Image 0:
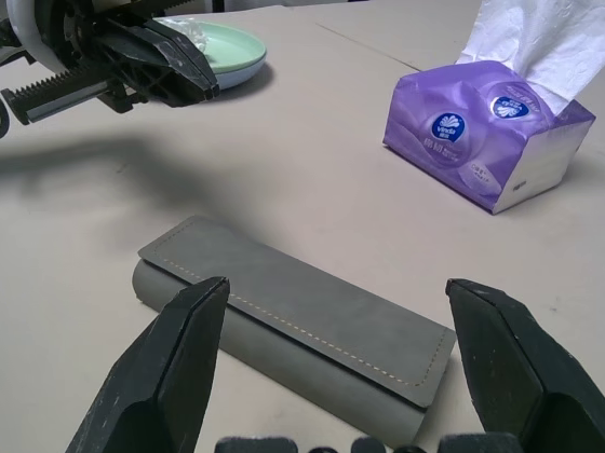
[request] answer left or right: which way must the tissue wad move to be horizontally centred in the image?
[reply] left
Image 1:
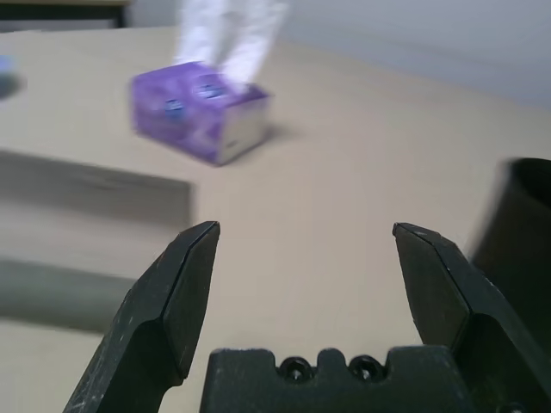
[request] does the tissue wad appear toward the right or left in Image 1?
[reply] left
